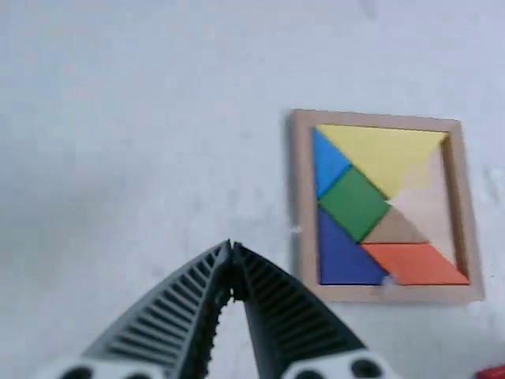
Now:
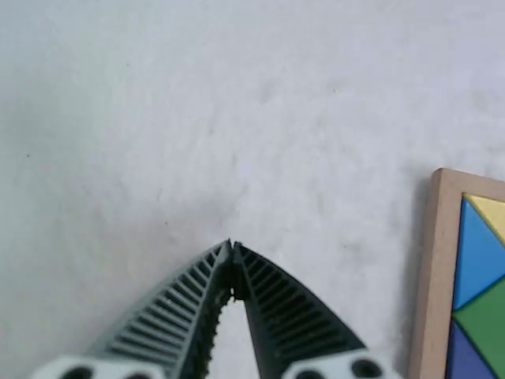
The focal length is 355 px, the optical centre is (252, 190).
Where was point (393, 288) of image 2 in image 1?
hidden
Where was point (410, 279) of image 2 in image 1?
hidden
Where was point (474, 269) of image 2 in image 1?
hidden
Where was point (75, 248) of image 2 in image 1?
out of view
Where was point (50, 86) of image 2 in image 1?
out of view
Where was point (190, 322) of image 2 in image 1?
on the gripper
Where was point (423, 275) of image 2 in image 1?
hidden
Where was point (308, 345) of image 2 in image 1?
on the gripper
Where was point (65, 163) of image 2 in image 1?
out of view
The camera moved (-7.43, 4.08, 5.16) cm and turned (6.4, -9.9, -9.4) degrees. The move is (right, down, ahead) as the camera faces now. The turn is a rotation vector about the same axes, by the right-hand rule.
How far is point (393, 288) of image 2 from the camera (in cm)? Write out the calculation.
Same point in image 1: hidden, so can't triangulate
Depth ≈ 15.1 cm
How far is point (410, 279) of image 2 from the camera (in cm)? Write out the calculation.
Same point in image 1: hidden, so can't triangulate
Depth ≈ 15.2 cm
